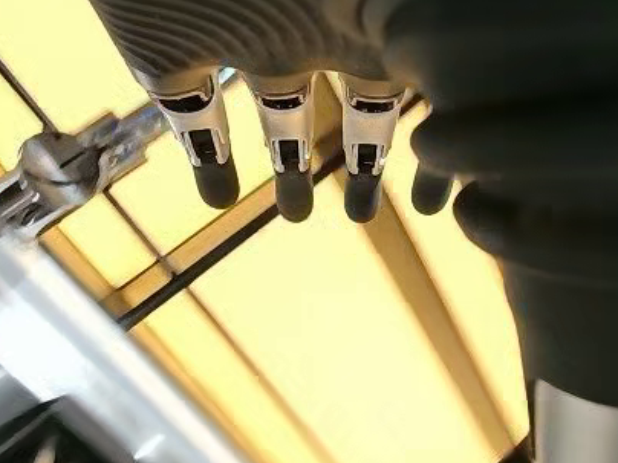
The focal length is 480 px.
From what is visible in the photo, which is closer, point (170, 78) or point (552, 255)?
point (552, 255)

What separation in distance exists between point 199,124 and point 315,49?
0.066 metres

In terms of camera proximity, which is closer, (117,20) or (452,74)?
(452,74)

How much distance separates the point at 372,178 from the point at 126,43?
109 millimetres

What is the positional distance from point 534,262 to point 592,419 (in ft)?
0.083

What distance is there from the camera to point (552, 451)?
71 mm

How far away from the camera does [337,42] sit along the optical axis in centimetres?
8.6

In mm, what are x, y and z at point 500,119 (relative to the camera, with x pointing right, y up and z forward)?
(22, 13, 58)

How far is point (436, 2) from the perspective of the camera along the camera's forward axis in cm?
5.6

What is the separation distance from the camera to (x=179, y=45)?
0.092m

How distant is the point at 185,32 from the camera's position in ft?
0.292

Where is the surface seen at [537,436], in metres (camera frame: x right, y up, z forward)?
(0.038, -0.034, 0.074)

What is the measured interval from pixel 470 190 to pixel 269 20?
0.042 m

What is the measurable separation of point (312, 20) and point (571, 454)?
0.078m

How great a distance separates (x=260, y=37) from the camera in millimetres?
86

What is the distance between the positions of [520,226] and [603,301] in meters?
0.013

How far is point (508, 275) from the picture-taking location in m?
0.068

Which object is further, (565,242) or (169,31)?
(169,31)

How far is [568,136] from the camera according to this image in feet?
0.173

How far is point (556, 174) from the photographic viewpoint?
0.056m

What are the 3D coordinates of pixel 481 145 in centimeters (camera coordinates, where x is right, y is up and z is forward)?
(2.1, 1.0, 6.0)
